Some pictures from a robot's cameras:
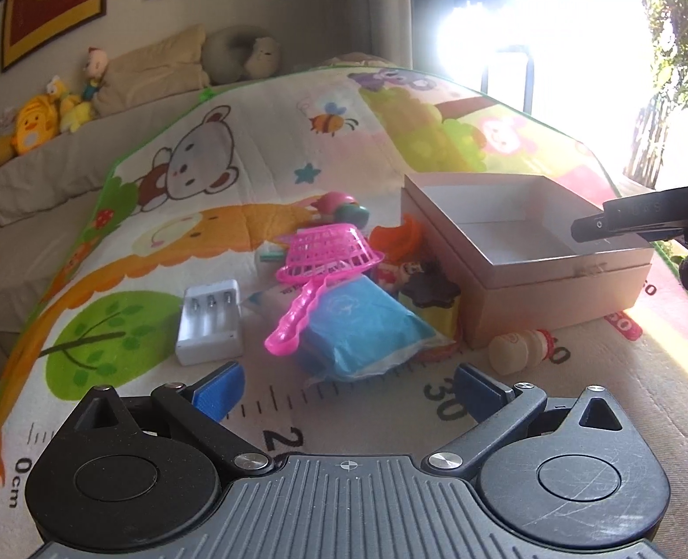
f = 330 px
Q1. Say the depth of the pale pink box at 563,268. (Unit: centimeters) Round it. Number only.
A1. 19

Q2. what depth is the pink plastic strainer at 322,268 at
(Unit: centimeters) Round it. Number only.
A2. 23

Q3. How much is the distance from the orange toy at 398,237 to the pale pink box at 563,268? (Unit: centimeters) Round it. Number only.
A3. 15

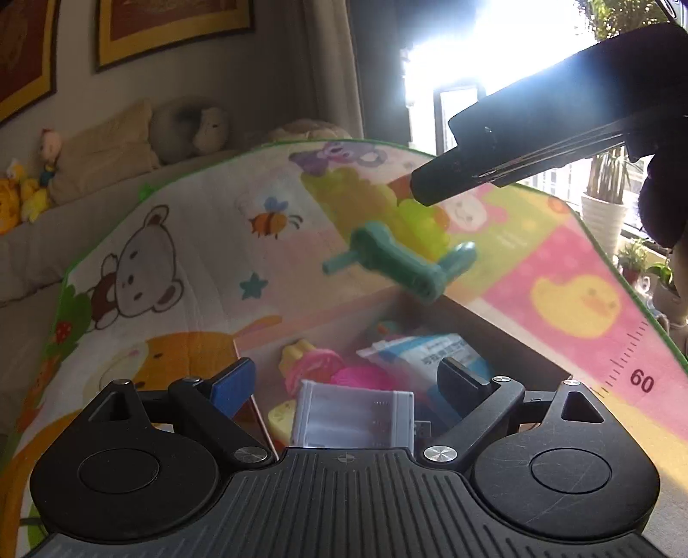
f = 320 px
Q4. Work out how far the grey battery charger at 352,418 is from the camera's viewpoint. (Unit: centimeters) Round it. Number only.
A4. 12

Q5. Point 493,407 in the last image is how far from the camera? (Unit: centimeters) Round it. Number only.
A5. 8

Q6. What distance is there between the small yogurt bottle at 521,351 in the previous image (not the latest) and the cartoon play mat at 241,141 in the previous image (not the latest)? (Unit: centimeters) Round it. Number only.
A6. 58

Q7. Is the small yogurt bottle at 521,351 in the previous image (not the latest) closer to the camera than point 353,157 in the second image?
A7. Yep

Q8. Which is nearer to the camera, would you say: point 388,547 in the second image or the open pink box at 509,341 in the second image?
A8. point 388,547 in the second image

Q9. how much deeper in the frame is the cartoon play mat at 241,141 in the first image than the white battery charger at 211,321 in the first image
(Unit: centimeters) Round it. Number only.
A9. 33

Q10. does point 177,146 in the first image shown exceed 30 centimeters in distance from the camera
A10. Yep

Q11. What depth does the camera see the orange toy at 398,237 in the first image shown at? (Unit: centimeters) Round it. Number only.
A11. 29

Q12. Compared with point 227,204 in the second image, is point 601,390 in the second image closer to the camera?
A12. Yep

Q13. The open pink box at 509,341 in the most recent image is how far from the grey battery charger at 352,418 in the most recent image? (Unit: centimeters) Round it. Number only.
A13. 17

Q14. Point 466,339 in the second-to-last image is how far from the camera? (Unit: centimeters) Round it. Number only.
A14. 22

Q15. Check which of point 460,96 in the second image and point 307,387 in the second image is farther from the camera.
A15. point 460,96 in the second image

